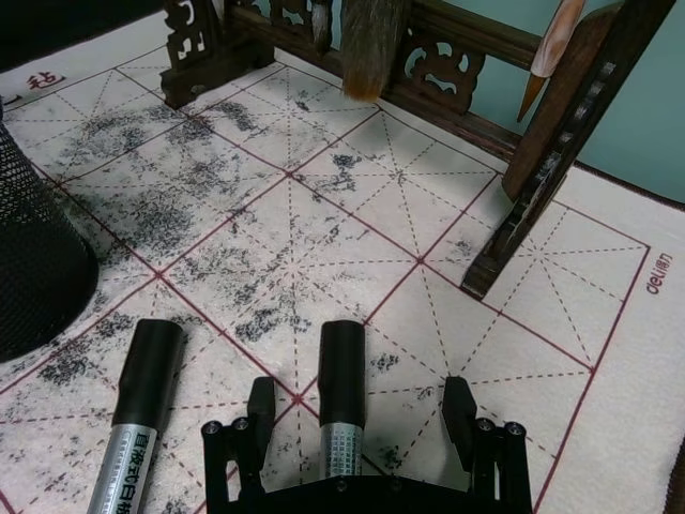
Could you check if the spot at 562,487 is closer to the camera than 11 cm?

no

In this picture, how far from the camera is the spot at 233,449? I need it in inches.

roughly 5.2 in

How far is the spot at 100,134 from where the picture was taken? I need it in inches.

roughly 11.3 in

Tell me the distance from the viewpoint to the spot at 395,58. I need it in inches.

roughly 8.2 in

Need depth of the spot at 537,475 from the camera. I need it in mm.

roughly 169 mm

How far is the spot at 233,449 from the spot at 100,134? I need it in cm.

roughly 24.9 cm

